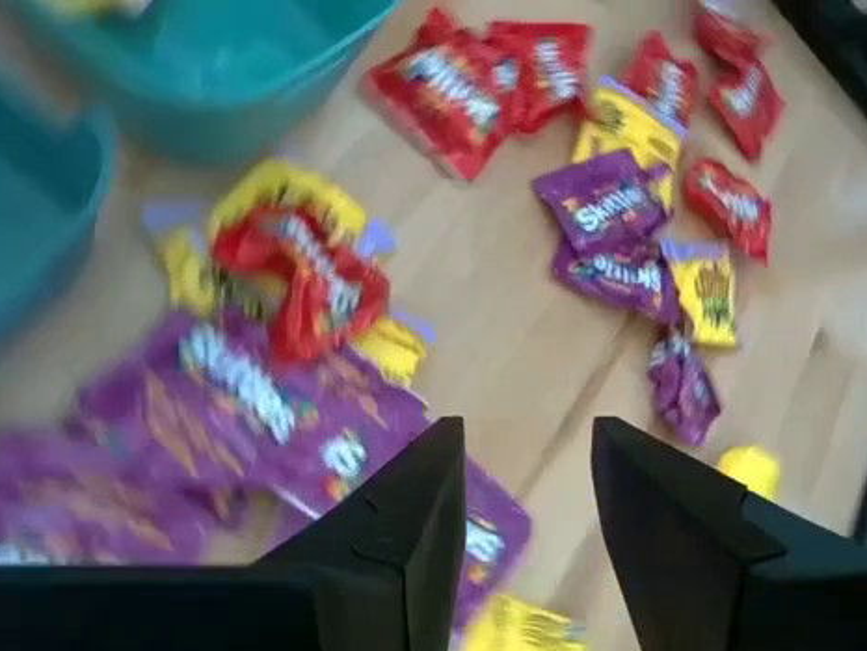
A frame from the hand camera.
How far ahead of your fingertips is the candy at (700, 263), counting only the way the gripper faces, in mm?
296 mm from the fingertips.

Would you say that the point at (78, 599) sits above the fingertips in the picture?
No.

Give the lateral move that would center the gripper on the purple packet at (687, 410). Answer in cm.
Something like 12.0 cm right.

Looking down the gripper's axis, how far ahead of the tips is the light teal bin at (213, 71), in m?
About 0.223 m along the axis.

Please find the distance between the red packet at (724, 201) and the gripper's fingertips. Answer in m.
Around 0.379 m to the red packet at (724, 201).

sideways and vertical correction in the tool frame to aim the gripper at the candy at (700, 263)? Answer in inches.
Move the gripper 5.5 in right and 1.3 in down.

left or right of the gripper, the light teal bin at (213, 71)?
Hmm, left.

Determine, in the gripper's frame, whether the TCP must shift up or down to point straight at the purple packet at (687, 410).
You'd move down.

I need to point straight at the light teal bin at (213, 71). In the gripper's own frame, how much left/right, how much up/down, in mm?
It's 138 mm left and 79 mm up.

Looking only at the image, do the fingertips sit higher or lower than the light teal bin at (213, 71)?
In the image, the fingertips appear lower than the light teal bin at (213, 71).

